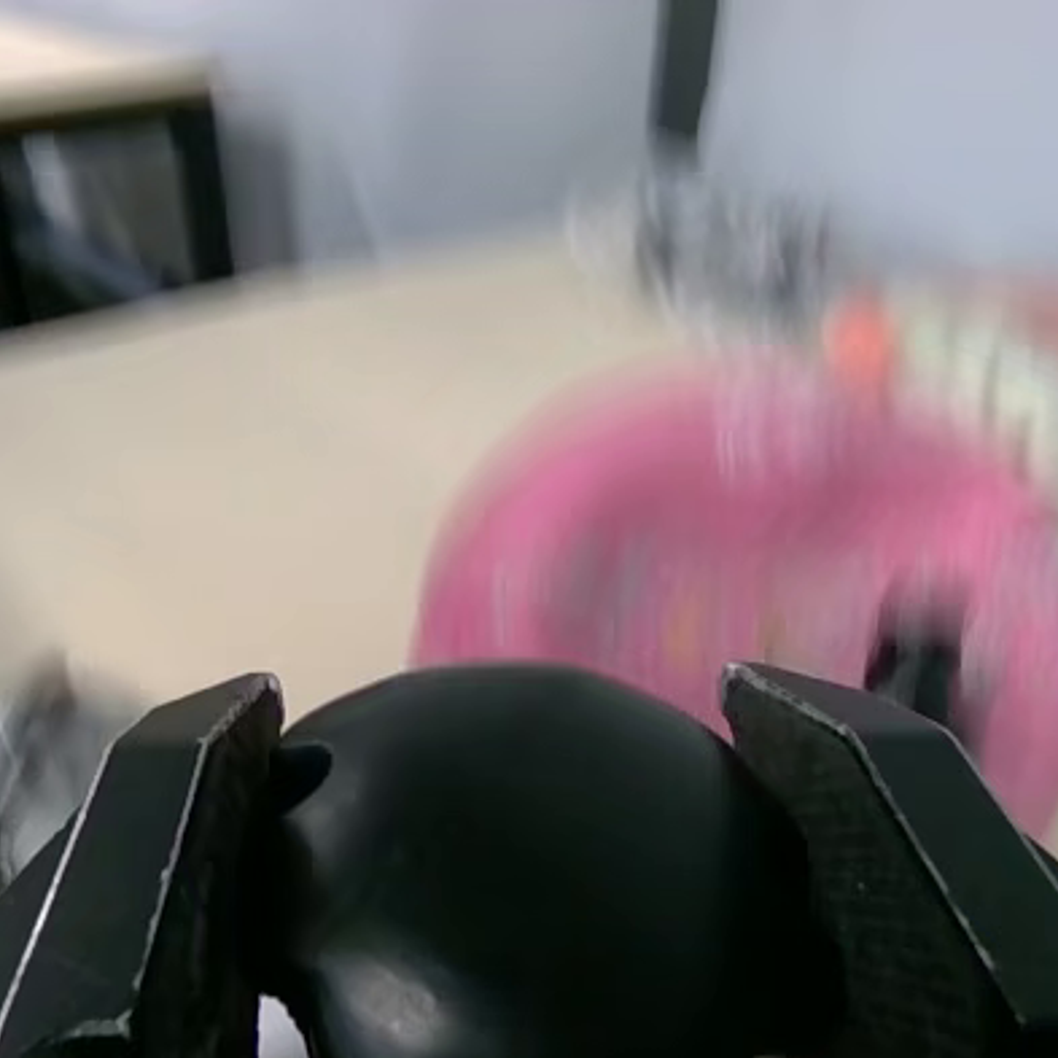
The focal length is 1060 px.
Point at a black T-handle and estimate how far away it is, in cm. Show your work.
Pixel: (518, 916)
Edge pixels: (267, 880), (833, 972)
Span in the image = √((833 - 267)² + (972 - 880)²) = 573 px
Real span ≈ 4.2 cm
Distance from the camera = focal length · real span / span in the image = 1060 · 4.2 / 573 = 7.8 cm
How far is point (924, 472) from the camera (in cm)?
24.1
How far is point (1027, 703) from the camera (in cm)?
24.7
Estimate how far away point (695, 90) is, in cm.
96.9
